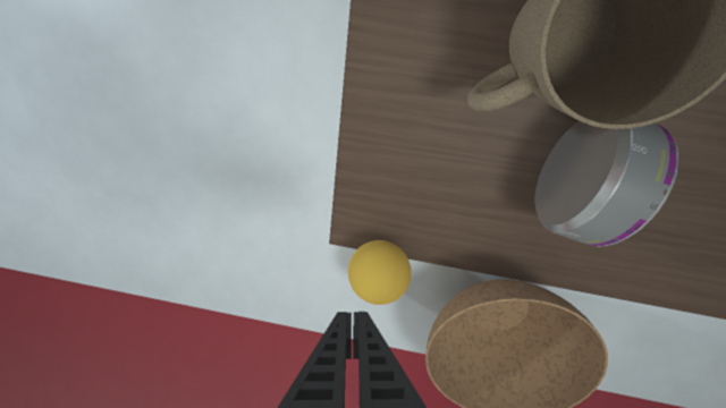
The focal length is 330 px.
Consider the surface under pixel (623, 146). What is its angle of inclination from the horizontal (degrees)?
59
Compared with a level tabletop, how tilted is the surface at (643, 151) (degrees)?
41
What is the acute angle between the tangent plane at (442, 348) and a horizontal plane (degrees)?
61
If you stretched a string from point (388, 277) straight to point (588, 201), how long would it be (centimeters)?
14.8
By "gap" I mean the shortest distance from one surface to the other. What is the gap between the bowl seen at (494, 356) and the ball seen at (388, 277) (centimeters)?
3.3
